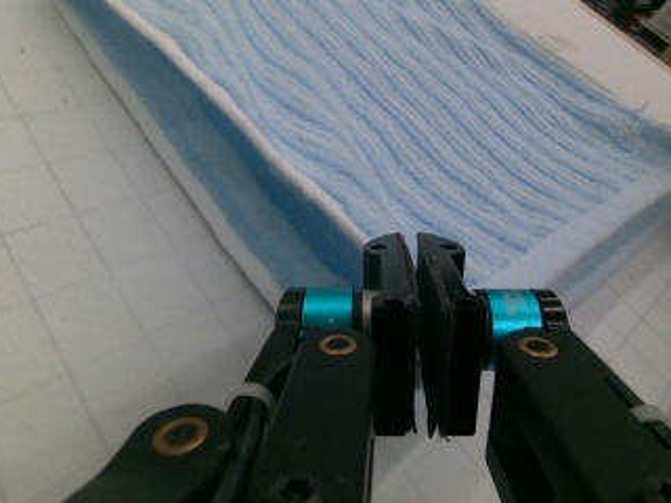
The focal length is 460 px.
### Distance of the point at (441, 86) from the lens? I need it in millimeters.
257 millimeters.

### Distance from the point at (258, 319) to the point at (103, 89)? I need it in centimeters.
11.5 centimeters.

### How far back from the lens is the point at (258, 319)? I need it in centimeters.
14.3 centimeters.

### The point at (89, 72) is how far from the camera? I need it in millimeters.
186 millimeters.

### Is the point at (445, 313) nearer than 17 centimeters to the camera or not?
Yes.

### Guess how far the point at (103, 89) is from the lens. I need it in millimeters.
183 millimeters.

